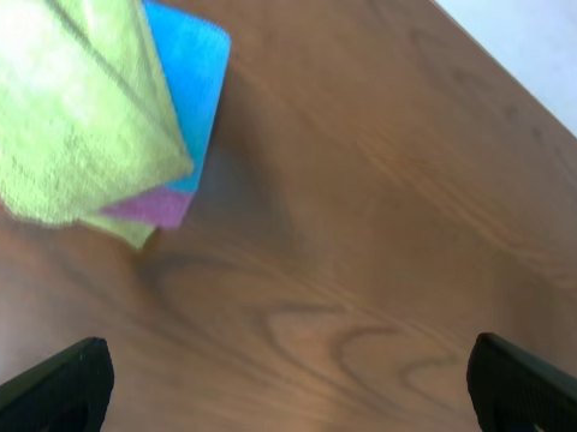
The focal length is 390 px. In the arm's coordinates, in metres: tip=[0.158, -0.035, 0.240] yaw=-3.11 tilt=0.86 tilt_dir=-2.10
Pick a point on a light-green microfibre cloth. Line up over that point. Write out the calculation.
Light-green microfibre cloth: pixel (33, 72)
Where the gripper would land: (113, 323)
Gap right in the image ≈ -0.071 m
Gap up in the image ≈ 0.133 m
Image right, in the arm's axes = (cos(yaw), sin(yaw)) = (cos(-3.11), sin(-3.11)) = (-1.000, -0.032)
Image up, in the arm's axes = (-sin(yaw), cos(yaw)) = (0.032, -1.000)
Move = gap right × image right + gap up × image up = -0.071 × (-1.000, -0.032) + 0.133 × (0.032, -1.000) = (0.075, -0.131) m
Target = tip + move = (0.158, -0.035) + (0.075, -0.131) = (0.233, -0.166) m
Distance to move = √(0.075² + (-0.131)²) = 0.151 m
Lined up already (within 0.02 m)? 0.151 ≥ 0.02, so no
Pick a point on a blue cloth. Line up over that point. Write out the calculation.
Blue cloth: pixel (192, 43)
Where the gripper would land: (113, 323)
Gap right in the image ≈ 0.020 m
Gap up in the image ≈ 0.203 m
Image right, in the arm's axes = (cos(yaw), sin(yaw)) = (cos(-3.11), sin(-3.11)) = (-1.000, -0.032)
Image up, in the arm's axes = (-sin(yaw), cos(yaw)) = (0.032, -1.000)
Move = gap right × image right + gap up × image up = 0.020 × (-1.000, -0.032) + 0.203 × (0.032, -1.000) = (-0.014, -0.204) m
Target = tip + move = (0.158, -0.035) + (-0.014, -0.204) = (0.144, -0.239) m
Distance to move = √((-0.014)² + (-0.204)²) = 0.204 m
Lined up already (within 0.02 m)? 0.204 ≥ 0.02, so no
